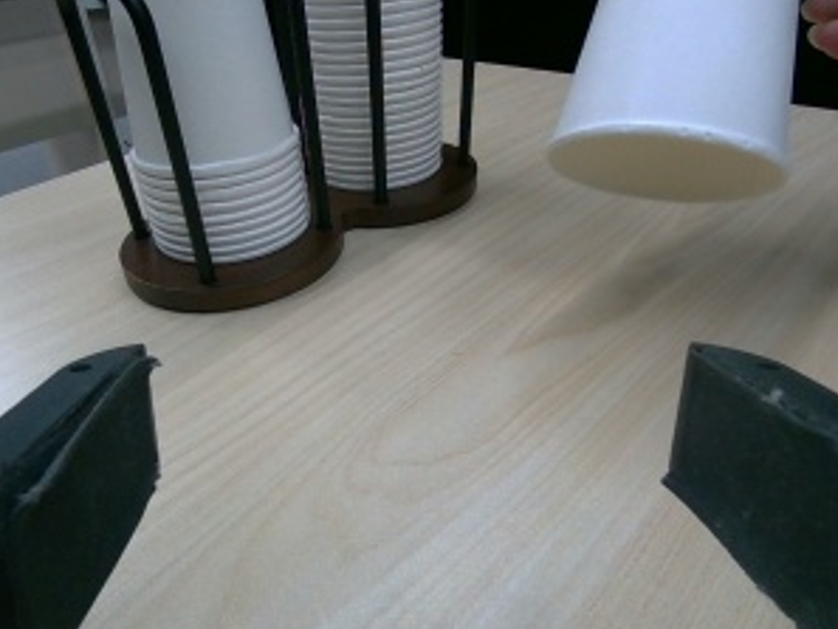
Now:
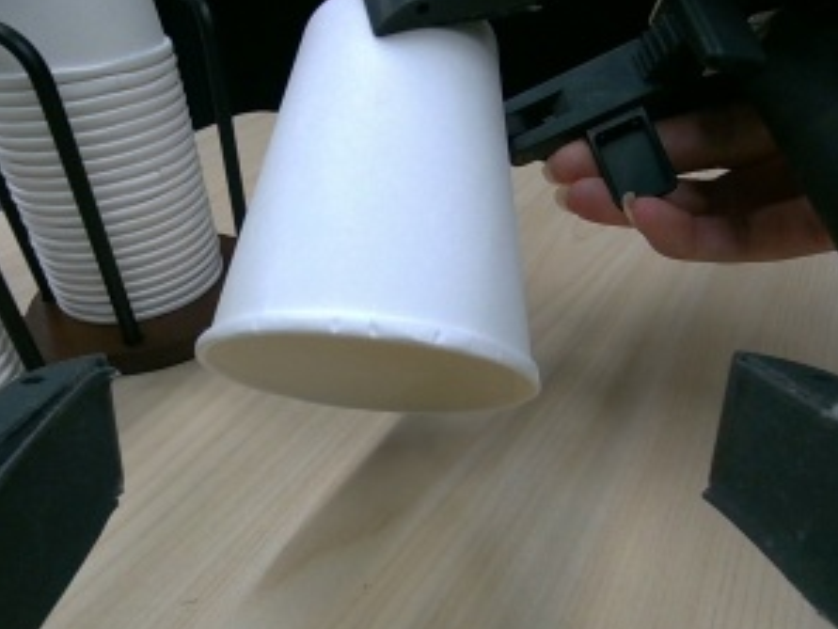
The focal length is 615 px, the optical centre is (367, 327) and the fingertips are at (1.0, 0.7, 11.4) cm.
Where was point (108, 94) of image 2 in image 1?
[402, 0]
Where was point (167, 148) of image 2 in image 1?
[427, 50]
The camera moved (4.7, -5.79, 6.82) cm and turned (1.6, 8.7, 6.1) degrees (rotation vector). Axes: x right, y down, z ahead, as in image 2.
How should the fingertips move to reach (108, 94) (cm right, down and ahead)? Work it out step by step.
Same point in image 1: (402, 0)
Lens distortion: small
Corrected for the turn = (402, 0) rotated by (-1.6, -8.7, -6.1) degrees = (275, 23)
Shift in x = 275 - 108 = 167 px
Pixels from centre = 275 - 367 = -92 px
Depth = (focal length * move right - pixels from centre * move ahead) / shift = (615 * 4.7 - (-92) * 6.82) / 167 = (2890.5 - (-627.44)) / 167 = 3517.94 / 167 = 21.1 cm
Right of the camera: about -9.0 cm
Down from the camera: about -8.1 cm
Offset = (right, down, depth) - fingertips = (-9.0, -8.1, 21.1) - (1.0, 0.7, 11.4) = (-10.0, -8.8, 9.7) cm
Is that point where the fingertips would close? no
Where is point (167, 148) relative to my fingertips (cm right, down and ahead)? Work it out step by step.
Same point in image 1: (427, 50)
Lens distortion: small
Corrected for the turn = (427, 50) rotated by (-1.6, -8.7, -6.1) degrees = (305, 71)
Shift in x = 305 - 167 = 138 px
Pixels from centre = 305 - 367 = -62 px
Depth = (focal length * move right - pixels from centre * move ahead) / shift = (615 * 4.7 - (-62) * 6.82) / 138 = (2890.5 - (-422.84)) / 138 = 3313.34 / 138 = 24.0 cm
Right of the camera = (x - centre x) * depth / focal length = (167 - 367) * 24.0 / 615 = -7.8 cm
Down from the camera = (y - centre y) * depth / focal length = (148 - 327) * 24.0 / 615 = -7.0 cm
Offset = (right, down, depth) - fingertips = (-7.8, -7.0, 24.0) - (1.0, 0.7, 11.4) = (-8.8, -7.7, 12.6) cm
Is that point where the fingertips would close? no
